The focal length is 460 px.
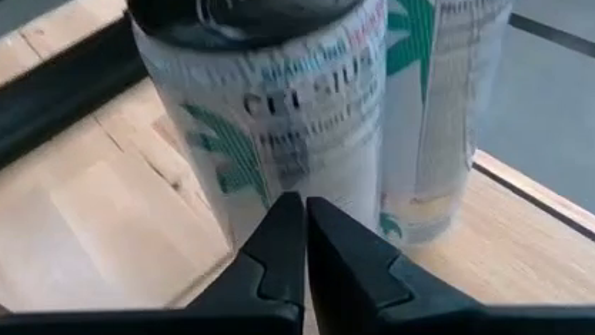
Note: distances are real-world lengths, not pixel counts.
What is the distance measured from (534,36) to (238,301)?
70.86 inches

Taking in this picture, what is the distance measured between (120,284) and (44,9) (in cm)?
224.7

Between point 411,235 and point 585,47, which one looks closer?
point 411,235

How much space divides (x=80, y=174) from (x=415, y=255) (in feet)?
0.801

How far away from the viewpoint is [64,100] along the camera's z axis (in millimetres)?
367

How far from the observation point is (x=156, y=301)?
0.268 meters

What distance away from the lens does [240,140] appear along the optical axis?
100mm

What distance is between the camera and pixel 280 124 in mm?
96

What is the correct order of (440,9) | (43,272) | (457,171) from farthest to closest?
(43,272), (457,171), (440,9)

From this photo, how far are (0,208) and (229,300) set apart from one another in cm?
33.0

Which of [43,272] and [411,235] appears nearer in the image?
[411,235]

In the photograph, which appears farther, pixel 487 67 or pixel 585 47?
pixel 585 47

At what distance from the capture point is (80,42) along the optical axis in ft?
1.322

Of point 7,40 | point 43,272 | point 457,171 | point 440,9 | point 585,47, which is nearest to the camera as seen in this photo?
point 440,9

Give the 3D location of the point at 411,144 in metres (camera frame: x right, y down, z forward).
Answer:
(0.037, -0.008, 0.152)

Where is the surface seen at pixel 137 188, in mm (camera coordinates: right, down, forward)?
(-111, 15, 319)

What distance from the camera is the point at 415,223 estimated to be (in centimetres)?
19.9

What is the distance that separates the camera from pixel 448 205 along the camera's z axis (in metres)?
0.196

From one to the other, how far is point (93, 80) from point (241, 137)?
327 mm

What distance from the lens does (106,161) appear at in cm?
33.7

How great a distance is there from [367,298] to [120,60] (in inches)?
14.91

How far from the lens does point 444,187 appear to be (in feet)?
0.591

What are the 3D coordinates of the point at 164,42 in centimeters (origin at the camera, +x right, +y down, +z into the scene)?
(-2.5, -2.4, 8.6)
